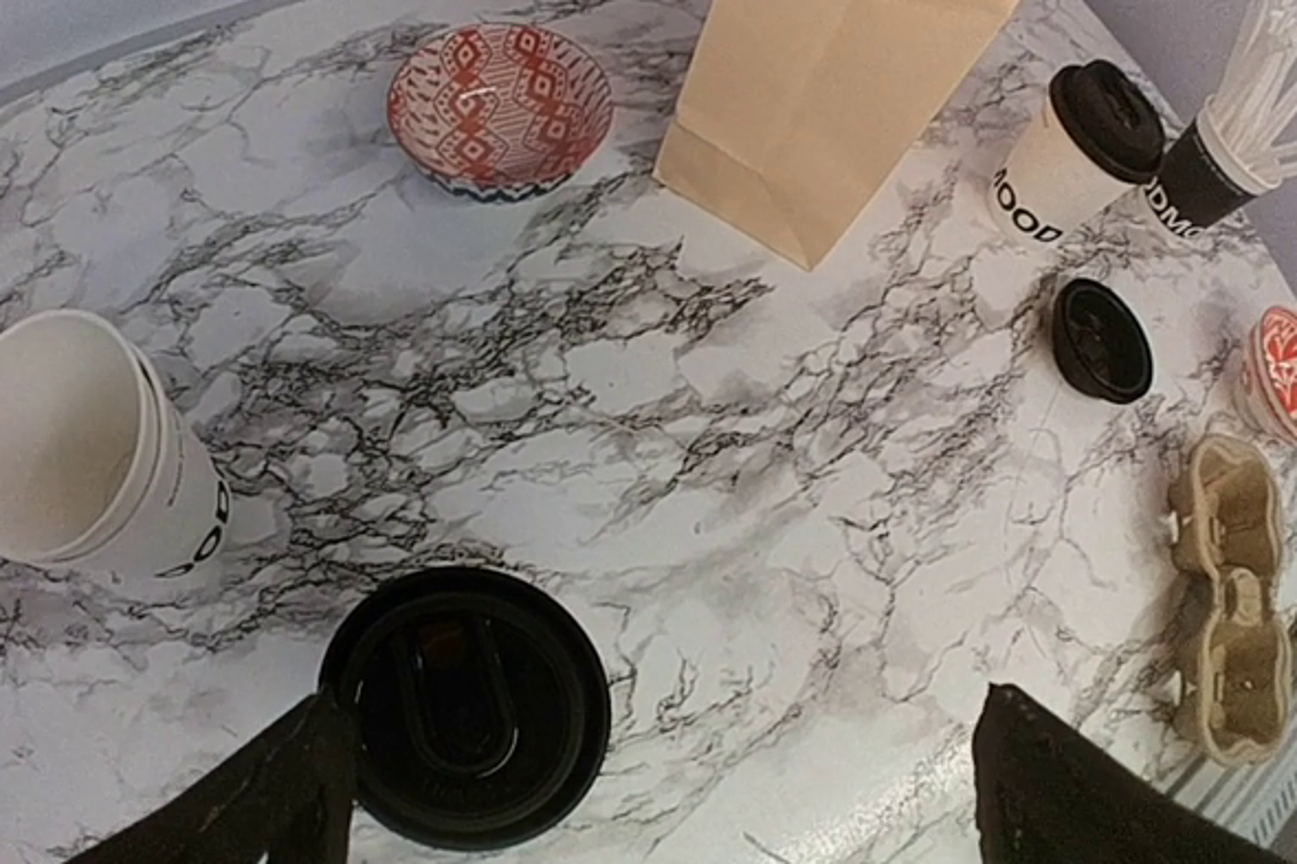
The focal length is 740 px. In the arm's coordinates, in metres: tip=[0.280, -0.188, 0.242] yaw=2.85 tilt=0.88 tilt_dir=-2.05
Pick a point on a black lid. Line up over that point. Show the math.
Black lid: at (1104, 111)
Where the gripper would land: (577, 709)
Offset right in the image ≈ 0.297 m
Offset up in the image ≈ 0.292 m
Image right, in the arm's axes = (cos(yaw), sin(yaw)) = (cos(2.85), sin(2.85)) = (-0.958, 0.287)
Image up, in the arm's axes = (-sin(yaw), cos(yaw)) = (-0.287, -0.958)
Move = offset right × image right + offset up × image up = 0.297 × (-0.958, 0.287) + 0.292 × (-0.287, -0.958) = (-0.368, -0.194) m
Target = tip + move = (0.280, -0.188) + (-0.368, -0.194) = (-0.088, -0.382) m
Distance to move = √((-0.368)² + (-0.194)²) = 0.416 m
Already lined up (within 0.02 m)? 0.416 ≥ 0.02, so no
